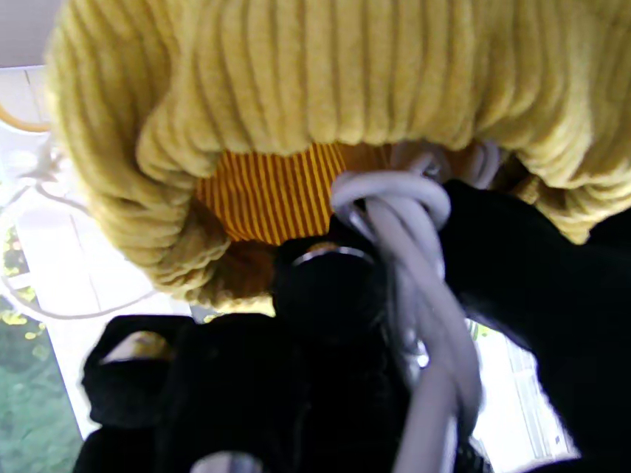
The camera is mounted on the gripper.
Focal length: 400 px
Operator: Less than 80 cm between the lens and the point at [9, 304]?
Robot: Yes.
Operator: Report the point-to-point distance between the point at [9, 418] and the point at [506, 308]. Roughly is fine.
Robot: 43 cm.
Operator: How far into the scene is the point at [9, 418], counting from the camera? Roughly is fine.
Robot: 34 cm.
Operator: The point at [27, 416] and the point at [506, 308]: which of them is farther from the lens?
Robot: The point at [27, 416].
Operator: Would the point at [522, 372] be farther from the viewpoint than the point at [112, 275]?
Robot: Yes.
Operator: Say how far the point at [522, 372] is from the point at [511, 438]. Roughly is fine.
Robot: 13 cm.
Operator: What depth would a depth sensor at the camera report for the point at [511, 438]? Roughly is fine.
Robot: 77 cm.
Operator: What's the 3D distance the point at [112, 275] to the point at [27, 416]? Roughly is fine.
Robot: 15 cm.
